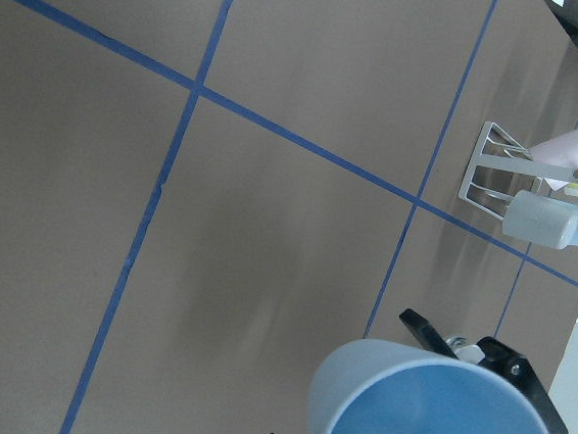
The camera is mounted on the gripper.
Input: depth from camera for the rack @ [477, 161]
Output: 76.8 cm
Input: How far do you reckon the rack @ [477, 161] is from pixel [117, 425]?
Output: 63.4 cm
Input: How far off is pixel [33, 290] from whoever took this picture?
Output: 41.9 cm
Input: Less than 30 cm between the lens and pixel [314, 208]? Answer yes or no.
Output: no
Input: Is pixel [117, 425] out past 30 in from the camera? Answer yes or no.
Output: no
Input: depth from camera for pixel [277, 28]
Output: 50.6 cm
